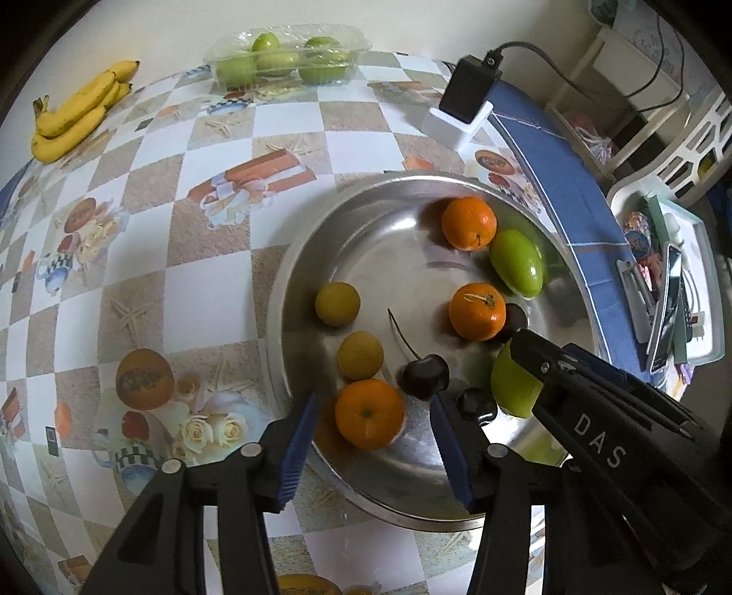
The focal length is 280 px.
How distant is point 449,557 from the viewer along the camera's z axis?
0.443 ft

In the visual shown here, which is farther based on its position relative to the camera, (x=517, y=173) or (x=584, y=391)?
(x=517, y=173)

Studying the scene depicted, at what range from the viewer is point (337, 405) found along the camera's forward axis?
0.459ft

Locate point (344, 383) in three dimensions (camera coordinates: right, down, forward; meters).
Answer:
(-0.015, 0.035, 0.157)

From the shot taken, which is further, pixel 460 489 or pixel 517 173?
pixel 517 173

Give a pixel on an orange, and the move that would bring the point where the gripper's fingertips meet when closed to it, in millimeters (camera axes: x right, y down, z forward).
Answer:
[369,414], offset (0, 10, 1)

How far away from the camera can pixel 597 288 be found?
232 mm

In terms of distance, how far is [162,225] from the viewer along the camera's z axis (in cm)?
16.1

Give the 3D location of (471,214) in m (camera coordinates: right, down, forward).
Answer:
(0.067, -0.072, 0.171)

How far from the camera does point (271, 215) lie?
0.180 meters

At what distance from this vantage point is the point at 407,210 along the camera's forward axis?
188 mm

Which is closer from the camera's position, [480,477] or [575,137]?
[480,477]

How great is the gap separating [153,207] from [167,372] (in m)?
0.136

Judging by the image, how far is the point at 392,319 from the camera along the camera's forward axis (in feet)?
0.576

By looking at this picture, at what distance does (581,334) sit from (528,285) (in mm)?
65

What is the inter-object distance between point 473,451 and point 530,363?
67mm

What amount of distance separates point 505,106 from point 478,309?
1.291 ft

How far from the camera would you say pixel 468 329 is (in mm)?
161

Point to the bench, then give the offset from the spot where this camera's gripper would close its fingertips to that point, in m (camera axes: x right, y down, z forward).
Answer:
[151, 256], offset (-0.160, -0.082, 0.024)
